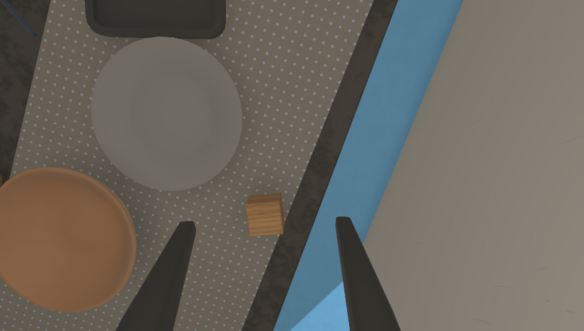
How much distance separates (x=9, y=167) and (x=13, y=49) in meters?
0.133

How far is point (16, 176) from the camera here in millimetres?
362

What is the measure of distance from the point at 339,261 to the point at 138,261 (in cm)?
99.0

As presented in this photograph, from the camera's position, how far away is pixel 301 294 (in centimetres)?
135.4

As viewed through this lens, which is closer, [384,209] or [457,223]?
[457,223]

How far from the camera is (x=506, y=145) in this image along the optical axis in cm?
65.8

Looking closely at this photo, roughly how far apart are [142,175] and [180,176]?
0.134 ft

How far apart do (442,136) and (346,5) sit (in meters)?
0.677

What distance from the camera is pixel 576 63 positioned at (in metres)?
0.553

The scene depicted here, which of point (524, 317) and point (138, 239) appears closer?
point (138, 239)

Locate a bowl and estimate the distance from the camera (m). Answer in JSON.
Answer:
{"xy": [64, 239], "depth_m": 0.424}

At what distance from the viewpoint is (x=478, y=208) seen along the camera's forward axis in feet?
2.214

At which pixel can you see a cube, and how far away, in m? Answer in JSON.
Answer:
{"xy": [265, 214], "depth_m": 0.376}

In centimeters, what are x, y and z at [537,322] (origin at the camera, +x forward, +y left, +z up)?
(46.3, -31.6, -20.2)

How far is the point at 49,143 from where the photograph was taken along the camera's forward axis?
1.334 feet

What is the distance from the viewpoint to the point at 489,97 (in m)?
0.774

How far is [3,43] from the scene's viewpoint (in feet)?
1.281

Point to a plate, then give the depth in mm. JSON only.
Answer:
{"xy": [167, 113], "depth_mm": 392}

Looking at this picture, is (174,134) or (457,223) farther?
(457,223)

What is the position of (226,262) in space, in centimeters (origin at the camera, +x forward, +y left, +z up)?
(42.7, 7.8, -11.5)
